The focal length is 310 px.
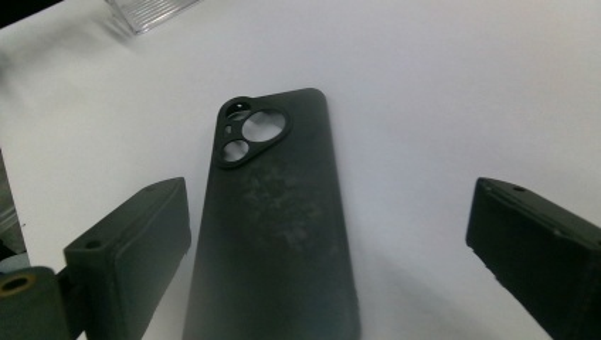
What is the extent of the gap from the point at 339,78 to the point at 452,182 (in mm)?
115

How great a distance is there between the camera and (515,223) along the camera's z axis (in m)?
0.076

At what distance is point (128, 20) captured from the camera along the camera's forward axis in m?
0.328

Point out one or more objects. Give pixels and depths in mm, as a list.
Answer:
- phone (277,225): 160 mm

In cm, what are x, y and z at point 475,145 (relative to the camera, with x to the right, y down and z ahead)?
(10.2, -1.4, 17.8)

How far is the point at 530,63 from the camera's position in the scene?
0.679ft

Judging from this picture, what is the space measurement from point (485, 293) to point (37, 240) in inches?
10.22

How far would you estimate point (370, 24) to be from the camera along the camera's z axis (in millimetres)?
269

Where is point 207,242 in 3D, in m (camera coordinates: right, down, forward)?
(-0.049, 0.039, 0.162)

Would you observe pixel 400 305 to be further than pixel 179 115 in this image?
No

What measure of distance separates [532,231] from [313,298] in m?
0.091

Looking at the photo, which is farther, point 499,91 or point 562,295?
point 499,91

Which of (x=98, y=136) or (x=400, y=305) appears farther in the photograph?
(x=98, y=136)

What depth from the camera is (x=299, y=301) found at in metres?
0.136

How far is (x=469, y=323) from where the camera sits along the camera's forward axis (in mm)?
128

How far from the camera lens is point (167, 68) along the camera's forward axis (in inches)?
11.40

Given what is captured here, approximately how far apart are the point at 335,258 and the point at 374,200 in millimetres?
43

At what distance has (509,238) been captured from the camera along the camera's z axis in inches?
3.10
